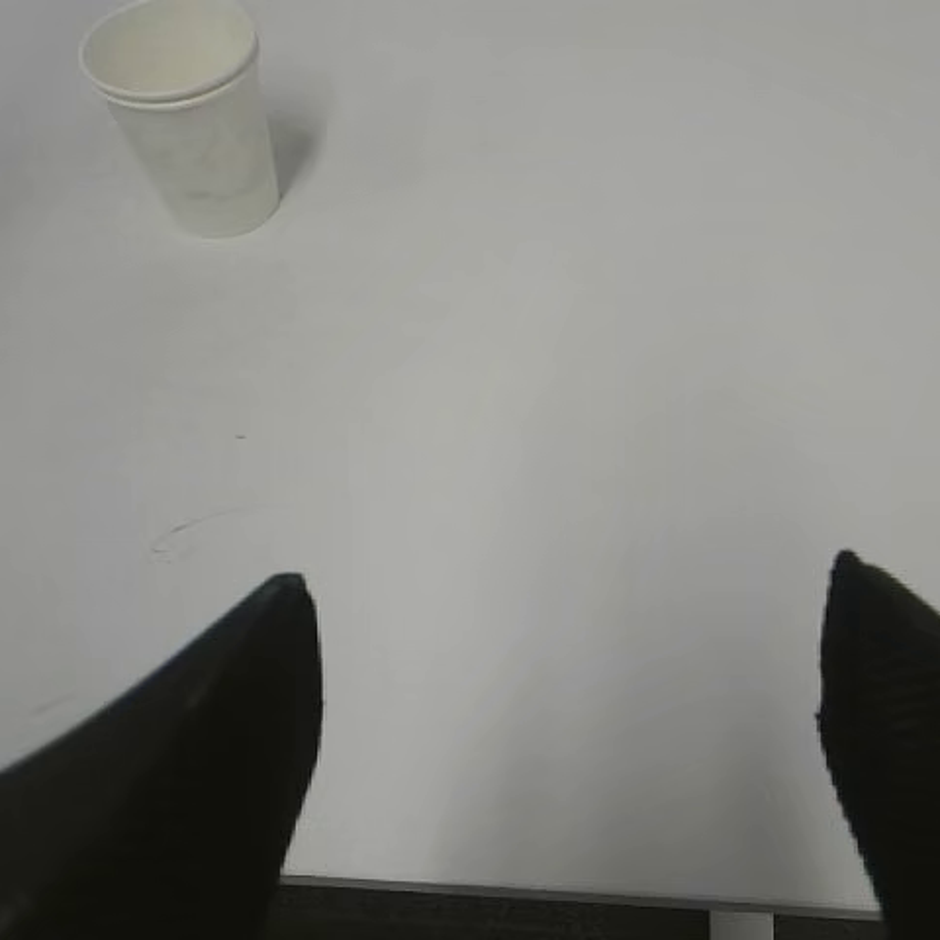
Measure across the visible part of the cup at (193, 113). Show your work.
True span ≈ 6.3 cm
Opposite edges: (133, 151), (255, 76)
Span in pixels = √((255 - 133)² + (151 - 76)²) = 143 px
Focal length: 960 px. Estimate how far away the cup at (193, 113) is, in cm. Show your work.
Depth = focal length × true span / span in pixels = 960 × 6.3 / 143 = 42.3 cm
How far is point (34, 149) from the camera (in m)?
0.498
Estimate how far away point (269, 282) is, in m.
0.452
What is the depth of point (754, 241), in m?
0.476
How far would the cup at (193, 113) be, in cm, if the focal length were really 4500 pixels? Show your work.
Depth = focal length × true span / span in pixels = 4500 × 6.3 / 143 = 198.3 cm
